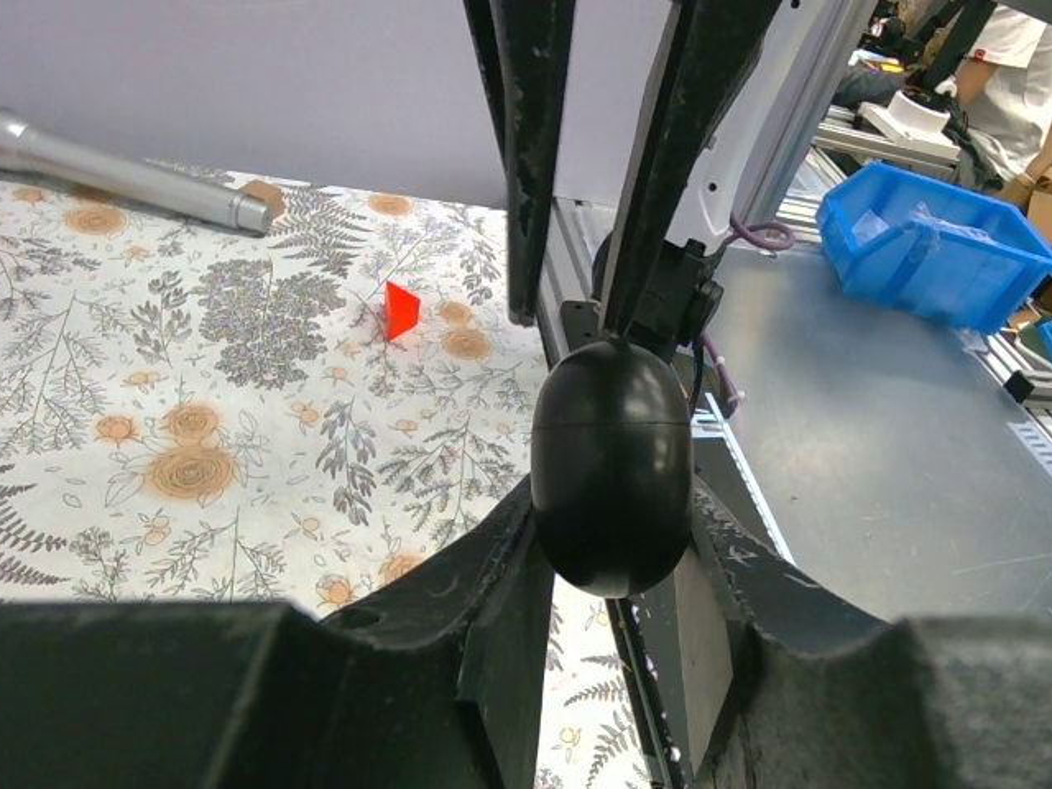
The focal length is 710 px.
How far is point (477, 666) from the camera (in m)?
0.072
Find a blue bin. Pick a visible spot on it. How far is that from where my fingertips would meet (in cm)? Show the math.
Where the fingertips would meet: at (612, 491), depth ~ 14.9 cm
Blue bin: at (936, 250), depth ~ 76.5 cm
Ahead = object depth - fingertip depth = 76.5 - 14.9 = 61.6 cm
Right of the fingertips ~ 34.3 cm
Down from the fingertips ~ -18.3 cm
Total distance = sqrt(ahead**2 + right**2 + down**2) = sqrt(61.6**2 + 34.3**2 + (-18.3)**2) = 72.8 cm
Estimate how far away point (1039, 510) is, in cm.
62.0
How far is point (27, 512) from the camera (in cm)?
36.3
